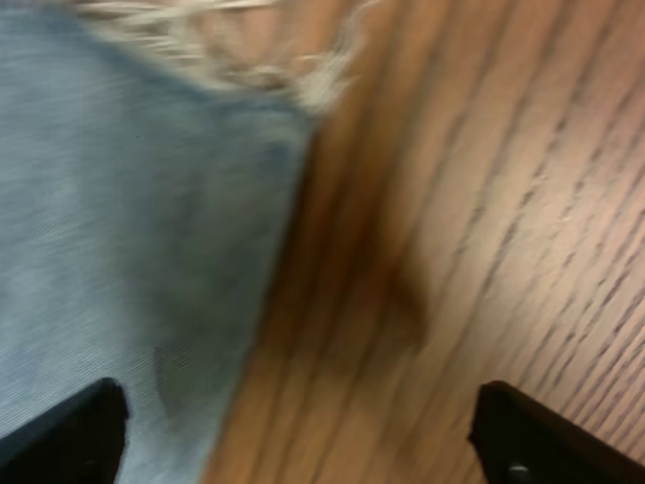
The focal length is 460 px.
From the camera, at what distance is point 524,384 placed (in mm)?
122

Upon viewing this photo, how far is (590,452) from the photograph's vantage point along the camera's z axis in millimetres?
65

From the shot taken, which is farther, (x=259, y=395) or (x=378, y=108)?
(x=259, y=395)

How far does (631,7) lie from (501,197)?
0.044 meters

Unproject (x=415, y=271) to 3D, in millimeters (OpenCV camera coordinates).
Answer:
(22, 7, 112)

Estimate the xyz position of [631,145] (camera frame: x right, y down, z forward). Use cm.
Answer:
(6.7, -2.1, 10.2)

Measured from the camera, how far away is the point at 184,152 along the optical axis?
10.2cm

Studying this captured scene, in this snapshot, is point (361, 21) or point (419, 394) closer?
point (361, 21)

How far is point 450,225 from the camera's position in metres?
0.108

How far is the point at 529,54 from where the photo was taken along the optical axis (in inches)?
3.75

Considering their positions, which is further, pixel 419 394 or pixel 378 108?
pixel 419 394

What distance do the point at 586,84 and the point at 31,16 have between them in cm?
11.7

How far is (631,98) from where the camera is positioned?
9.8 centimetres

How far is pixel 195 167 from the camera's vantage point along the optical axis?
0.339 feet

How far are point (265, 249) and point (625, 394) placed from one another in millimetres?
101

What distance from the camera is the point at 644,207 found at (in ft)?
0.348

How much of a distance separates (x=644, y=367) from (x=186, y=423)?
122 mm

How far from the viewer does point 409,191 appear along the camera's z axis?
0.345ft

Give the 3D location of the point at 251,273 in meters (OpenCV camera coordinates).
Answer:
(-0.018, 0.008, 0.112)

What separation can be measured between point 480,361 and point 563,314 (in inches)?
0.91

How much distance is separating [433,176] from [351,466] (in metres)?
0.085
